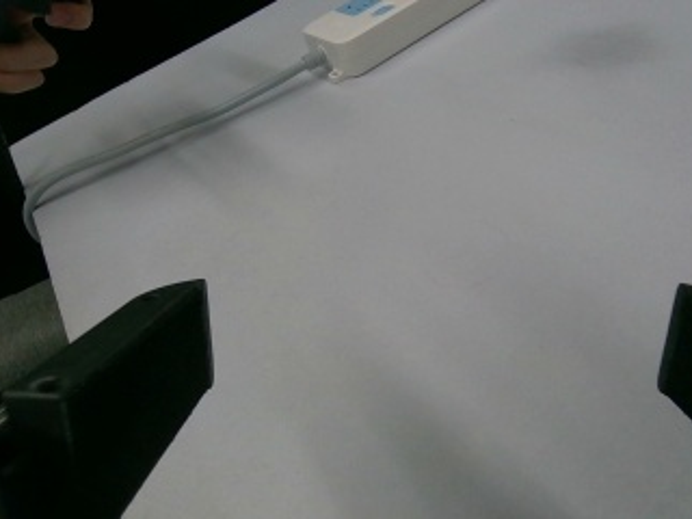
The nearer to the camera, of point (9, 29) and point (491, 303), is point (491, 303).
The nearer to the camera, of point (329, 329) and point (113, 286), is point (329, 329).
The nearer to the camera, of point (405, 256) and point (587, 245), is point (587, 245).
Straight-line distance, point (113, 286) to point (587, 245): 25.3 centimetres.
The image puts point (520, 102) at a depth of 26.3 centimetres.
